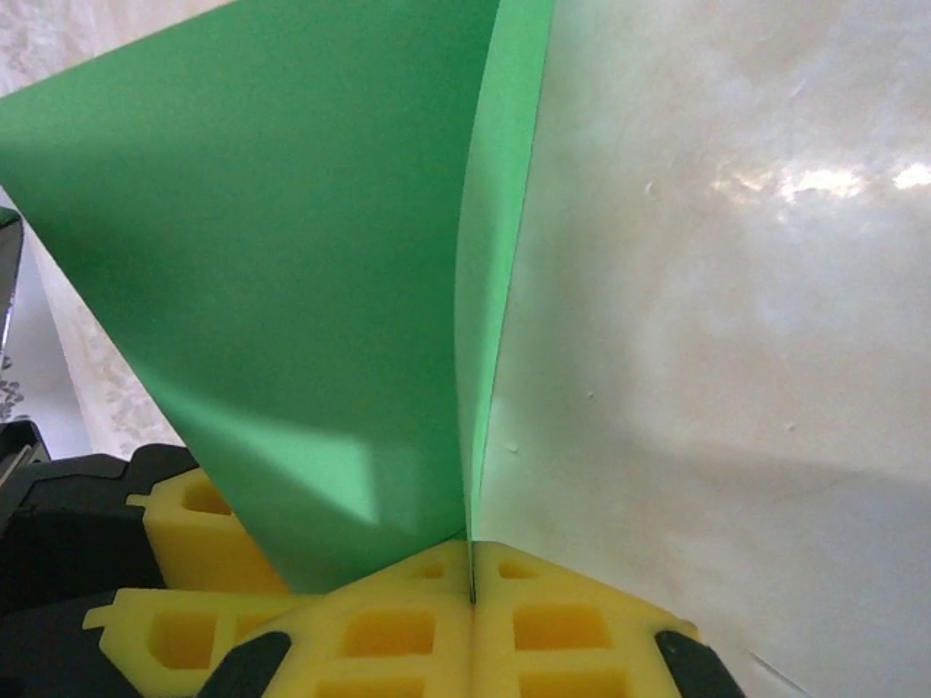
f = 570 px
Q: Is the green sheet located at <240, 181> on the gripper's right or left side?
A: left
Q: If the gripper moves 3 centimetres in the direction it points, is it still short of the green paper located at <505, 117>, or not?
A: no
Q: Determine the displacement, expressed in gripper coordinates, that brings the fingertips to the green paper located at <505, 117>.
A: right by 1 centimetre / up by 7 centimetres / forward by 2 centimetres
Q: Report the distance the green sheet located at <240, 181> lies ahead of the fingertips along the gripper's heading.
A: 2 centimetres
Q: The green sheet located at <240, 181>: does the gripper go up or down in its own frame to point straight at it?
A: up
